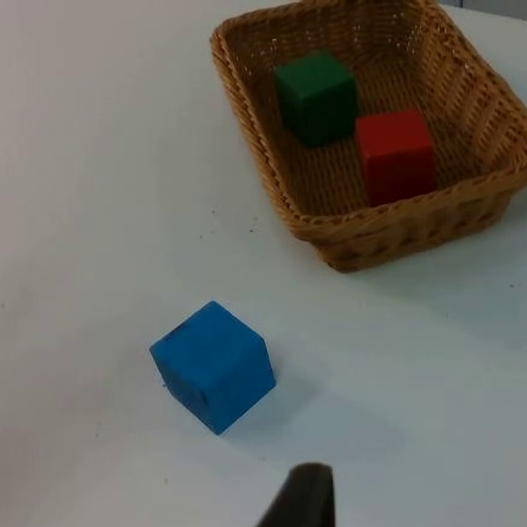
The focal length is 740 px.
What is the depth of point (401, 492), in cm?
41.7
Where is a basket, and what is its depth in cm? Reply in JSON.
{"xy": [391, 232], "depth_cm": 49.5}
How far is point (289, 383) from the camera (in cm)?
47.1
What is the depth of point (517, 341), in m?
0.48
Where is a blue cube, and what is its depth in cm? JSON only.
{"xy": [215, 366], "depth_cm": 42.3}
